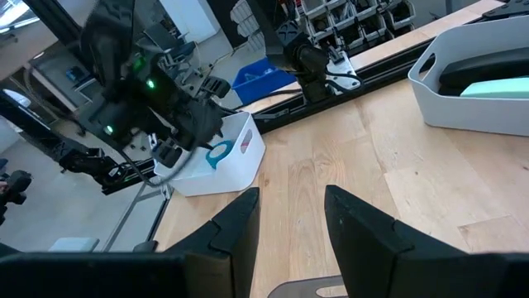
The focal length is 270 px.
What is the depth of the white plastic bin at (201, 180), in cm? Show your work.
True size ≈ 16.7 cm
Opposite edges: (199, 194), (256, 129)
Size in pixels = √((256 - 199)² + (194 - 129)²) = 86 px
Depth = focal length × true size / size in pixels = 270 × 16.7 / 86 = 52.4 cm
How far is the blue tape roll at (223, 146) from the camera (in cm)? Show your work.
True size ≈ 6.2 cm
Opposite edges: (209, 163), (228, 141)
Size in pixels = √((228 - 209)² + (163 - 141)²) = 29 px
Depth = focal length × true size / size in pixels = 270 × 6.2 / 29 = 57.7 cm
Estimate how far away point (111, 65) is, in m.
0.335
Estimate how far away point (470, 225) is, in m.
0.266
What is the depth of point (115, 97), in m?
0.360
